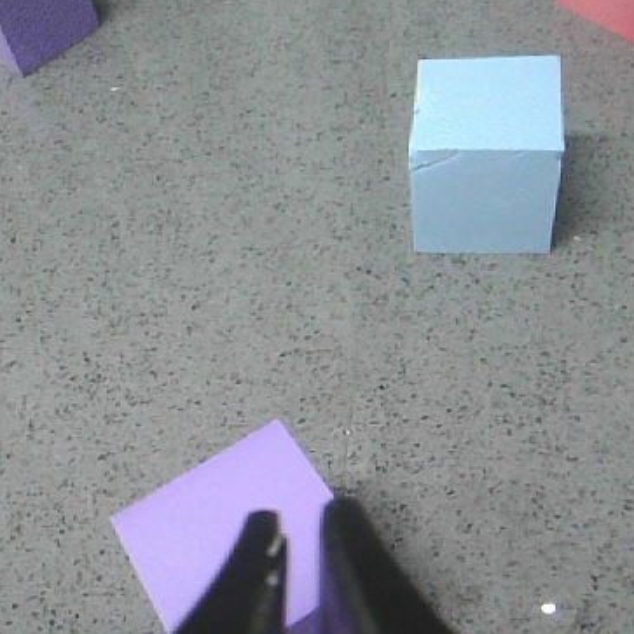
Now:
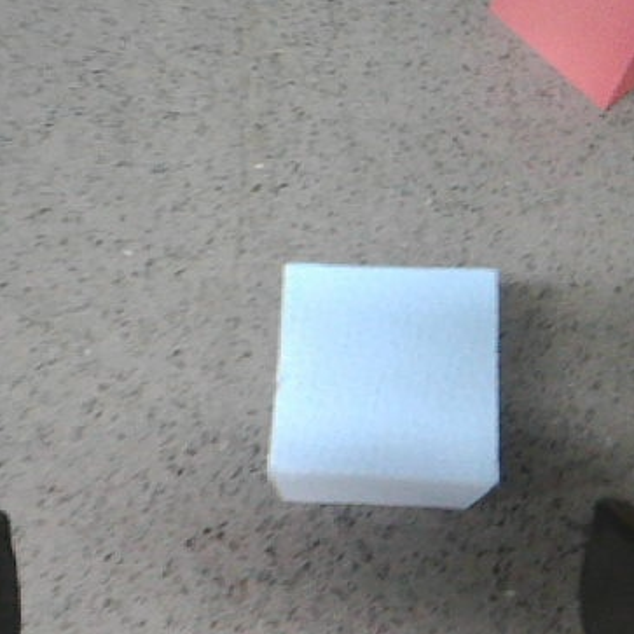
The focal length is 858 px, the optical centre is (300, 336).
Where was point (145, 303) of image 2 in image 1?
[315, 154]
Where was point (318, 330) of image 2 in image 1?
[440, 90]
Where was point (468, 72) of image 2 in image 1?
[542, 32]
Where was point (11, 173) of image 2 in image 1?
[227, 94]
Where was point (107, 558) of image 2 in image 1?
[285, 285]
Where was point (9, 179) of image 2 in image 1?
[226, 96]
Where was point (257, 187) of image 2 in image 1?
[394, 94]
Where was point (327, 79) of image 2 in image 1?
[442, 40]
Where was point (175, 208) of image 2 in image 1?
[337, 106]
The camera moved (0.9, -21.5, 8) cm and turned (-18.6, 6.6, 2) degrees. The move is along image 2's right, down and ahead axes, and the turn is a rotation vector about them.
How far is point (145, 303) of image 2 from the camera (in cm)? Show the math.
Same point in image 1: (315, 154)
Lens distortion: small
Corrected for the turn = (315, 154) rotated by (18.6, -6.6, -2) degrees = (198, -172)
Parallax in y = -172 − 303 = -475 px
Pixels from centre = -172 − 336 = -508 px
Depth = (focal length × move down − pixels from centre × move ahead) / parallax = (858 × (-21.5) − (-508) × 8) / (-475) = (-18447 − (-4064)) / (-475) = -14383 / (-475) = 30.3 cm
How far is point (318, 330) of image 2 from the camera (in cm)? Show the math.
Same point in image 1: (440, 90)
Lens distortion: small
Corrected for the turn = (440, 90) rotated by (18.6, -6.6, -2) degrees = (339, -254)
Parallax in y = -254 − 330 = -584 px
Pixels from centre = -254 − 336 = -590 px
Depth = (focal length × move down − pixels from centre × move ahead) / parallax = (858 × (-21.5) − (-590) × 8) / (-584) = (-18447 − (-4720)) / (-584) = -13727 / (-584) = 23.5 cm
